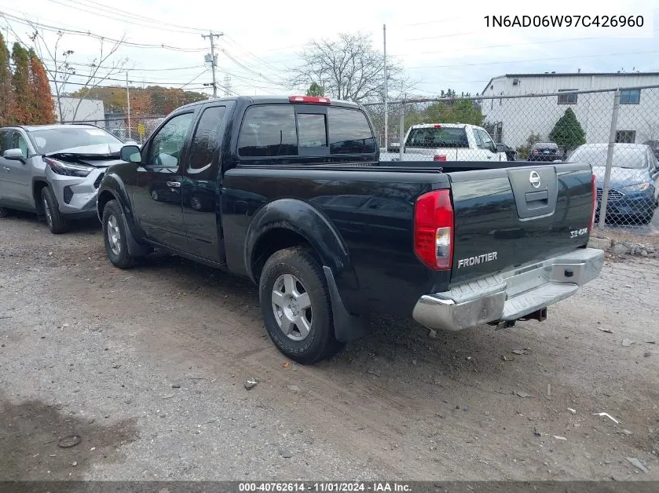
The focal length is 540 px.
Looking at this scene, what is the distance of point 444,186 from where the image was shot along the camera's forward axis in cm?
298

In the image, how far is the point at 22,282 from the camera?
635 cm

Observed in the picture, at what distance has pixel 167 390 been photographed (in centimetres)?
370

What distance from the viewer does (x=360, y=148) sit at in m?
5.48

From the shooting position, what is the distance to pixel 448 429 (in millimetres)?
3225

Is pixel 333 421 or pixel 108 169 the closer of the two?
pixel 333 421

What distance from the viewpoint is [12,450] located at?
3051 mm

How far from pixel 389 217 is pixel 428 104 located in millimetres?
10069

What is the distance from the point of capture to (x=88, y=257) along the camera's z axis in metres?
7.46

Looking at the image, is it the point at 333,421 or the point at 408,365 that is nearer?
the point at 333,421

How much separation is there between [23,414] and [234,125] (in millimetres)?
2628

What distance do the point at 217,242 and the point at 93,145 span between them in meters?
5.82

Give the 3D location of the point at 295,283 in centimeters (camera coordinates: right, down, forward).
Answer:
(-25, 27, 395)

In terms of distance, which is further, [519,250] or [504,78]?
[504,78]

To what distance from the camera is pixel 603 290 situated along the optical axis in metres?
5.79

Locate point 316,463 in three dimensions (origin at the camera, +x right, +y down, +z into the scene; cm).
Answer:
(-7, 117, 291)

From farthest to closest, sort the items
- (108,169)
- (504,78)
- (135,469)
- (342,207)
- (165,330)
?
(504,78) → (108,169) → (165,330) → (342,207) → (135,469)

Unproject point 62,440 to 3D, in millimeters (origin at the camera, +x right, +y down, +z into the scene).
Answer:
(-1550, 1128, 3128)

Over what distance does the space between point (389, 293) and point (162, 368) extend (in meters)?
1.89

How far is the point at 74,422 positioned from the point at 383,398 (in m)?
1.95

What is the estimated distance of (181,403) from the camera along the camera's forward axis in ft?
11.6

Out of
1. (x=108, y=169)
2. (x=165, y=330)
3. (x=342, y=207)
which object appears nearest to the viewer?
(x=342, y=207)

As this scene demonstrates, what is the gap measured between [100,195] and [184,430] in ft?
14.6
